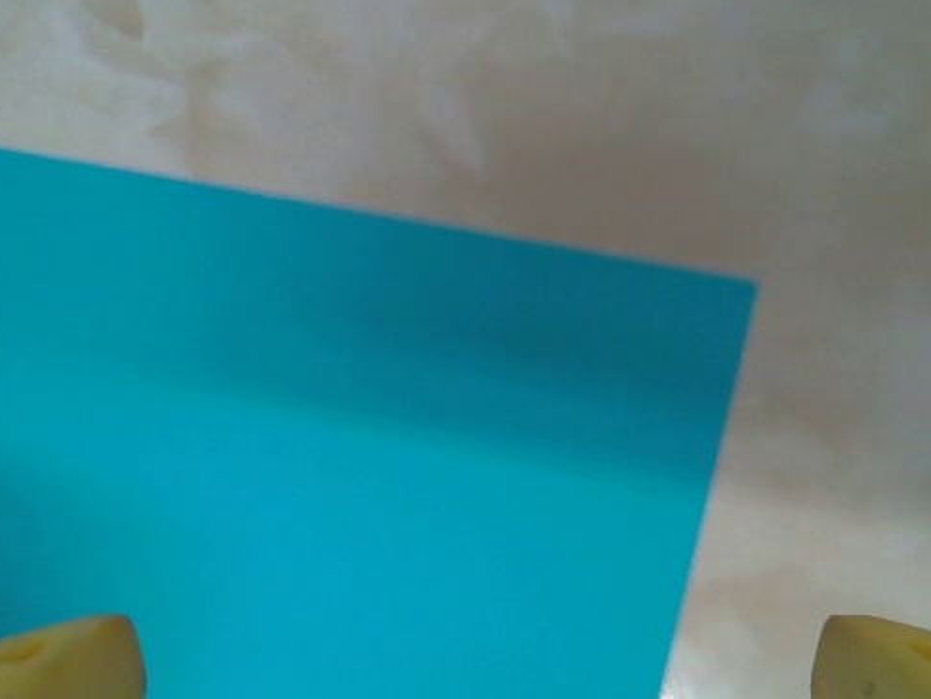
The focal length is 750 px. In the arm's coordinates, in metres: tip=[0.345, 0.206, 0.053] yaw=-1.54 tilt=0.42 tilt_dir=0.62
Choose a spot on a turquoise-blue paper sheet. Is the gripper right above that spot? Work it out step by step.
Turquoise-blue paper sheet: at (380, 466)
Where the gripper would land: (535, 542)
Offset right in the picture ≈ -0.029 m
Offset up in the picture ≈ 0.012 m
Picture right, in the arm's axes = (cos(yaw), sin(yaw)) = (cos(-1.54), sin(-1.54)) = (0.031, -1.000)
Picture up, in the arm's axes = (-sin(yaw), cos(yaw)) = (1.000, 0.031)
Move = offset right × picture right + offset up × picture up = -0.029 × (0.031, -1.000) + 0.012 × (1.000, 0.031) = (0.011, 0.029) m
Target = tip + move = (0.345, 0.206) + (0.011, 0.029) = (0.356, 0.235) m
Length of the move = √(0.011² + 0.029²) = 0.031 m
Lined up (within 0.02 m)? 0.031 ≥ 0.02, so no
